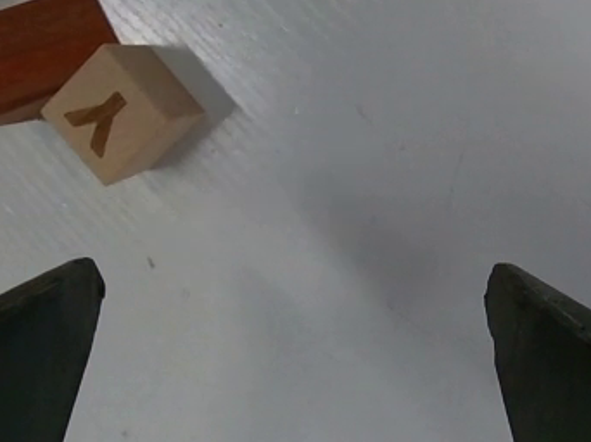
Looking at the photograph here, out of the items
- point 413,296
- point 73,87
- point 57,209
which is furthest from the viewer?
point 57,209

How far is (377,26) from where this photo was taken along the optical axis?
20.1 centimetres

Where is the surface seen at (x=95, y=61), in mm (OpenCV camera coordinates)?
(-57, -46, 194)

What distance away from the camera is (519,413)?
4.95 inches

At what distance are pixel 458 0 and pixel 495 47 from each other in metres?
0.017

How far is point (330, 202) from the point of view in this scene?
0.217 metres

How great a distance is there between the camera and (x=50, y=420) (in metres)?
0.128

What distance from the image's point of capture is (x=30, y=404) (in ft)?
0.389

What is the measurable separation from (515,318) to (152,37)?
0.486 feet

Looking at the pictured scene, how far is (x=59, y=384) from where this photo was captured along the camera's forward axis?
0.131 m

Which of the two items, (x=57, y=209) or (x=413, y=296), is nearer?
(x=413, y=296)

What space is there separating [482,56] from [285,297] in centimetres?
10.0

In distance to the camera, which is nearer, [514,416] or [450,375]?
[514,416]

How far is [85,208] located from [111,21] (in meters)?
0.065

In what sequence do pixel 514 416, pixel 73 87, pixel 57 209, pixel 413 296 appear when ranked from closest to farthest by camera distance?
pixel 514 416 → pixel 73 87 → pixel 413 296 → pixel 57 209

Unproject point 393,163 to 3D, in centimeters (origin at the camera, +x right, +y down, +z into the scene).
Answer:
(3.0, -1.8, 21.0)

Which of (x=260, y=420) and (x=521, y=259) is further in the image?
(x=260, y=420)

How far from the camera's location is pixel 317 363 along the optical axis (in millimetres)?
232

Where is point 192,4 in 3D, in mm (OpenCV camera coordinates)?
(-32, -69, 213)

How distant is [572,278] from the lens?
20.6 cm

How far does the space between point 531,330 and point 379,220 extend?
0.330 feet

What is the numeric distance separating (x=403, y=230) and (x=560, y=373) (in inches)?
4.41

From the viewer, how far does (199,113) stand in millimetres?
216
